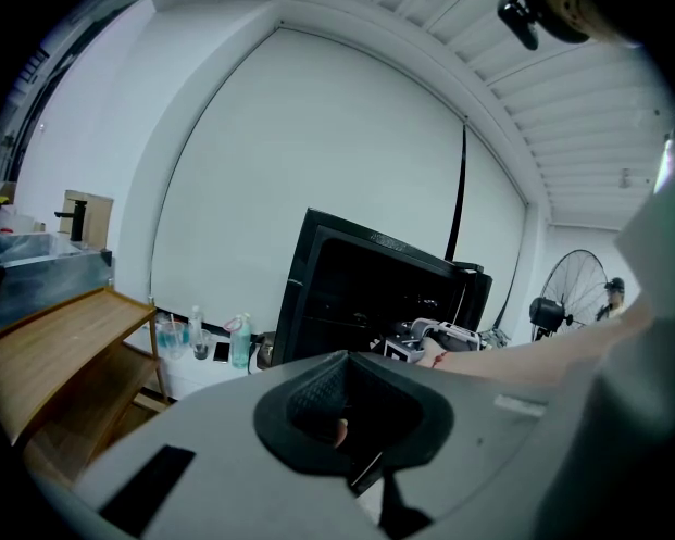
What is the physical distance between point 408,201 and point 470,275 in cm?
73.4

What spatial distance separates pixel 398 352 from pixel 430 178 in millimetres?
1159

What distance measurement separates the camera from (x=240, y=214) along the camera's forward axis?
673 millimetres

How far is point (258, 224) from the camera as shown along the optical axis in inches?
27.56

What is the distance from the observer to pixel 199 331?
609 mm

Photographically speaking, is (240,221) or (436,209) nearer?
(240,221)

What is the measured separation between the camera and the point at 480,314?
28.3cm

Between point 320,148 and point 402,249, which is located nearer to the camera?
point 402,249

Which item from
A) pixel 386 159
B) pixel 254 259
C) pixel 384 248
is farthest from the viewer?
pixel 386 159

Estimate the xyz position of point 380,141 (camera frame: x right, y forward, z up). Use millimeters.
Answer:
(249, 799, 752)

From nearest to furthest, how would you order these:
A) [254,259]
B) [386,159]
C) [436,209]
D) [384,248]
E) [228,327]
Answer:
[384,248] → [228,327] → [254,259] → [386,159] → [436,209]

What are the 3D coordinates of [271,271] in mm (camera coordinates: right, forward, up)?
(-311, 741, -5)

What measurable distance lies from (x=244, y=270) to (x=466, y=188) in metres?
1.663

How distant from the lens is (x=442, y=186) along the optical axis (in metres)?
0.966

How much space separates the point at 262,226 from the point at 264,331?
516 mm

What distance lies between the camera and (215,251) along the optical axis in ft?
2.171

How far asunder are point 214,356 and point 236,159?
0.957 metres

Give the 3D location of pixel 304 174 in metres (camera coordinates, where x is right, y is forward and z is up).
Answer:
(-0.159, 0.723, 0.463)

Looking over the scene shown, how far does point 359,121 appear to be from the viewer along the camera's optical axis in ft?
2.457

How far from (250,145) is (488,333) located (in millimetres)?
2887

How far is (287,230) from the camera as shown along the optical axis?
2.425 ft

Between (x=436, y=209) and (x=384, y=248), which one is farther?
(x=436, y=209)

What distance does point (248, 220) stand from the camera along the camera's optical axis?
0.686m
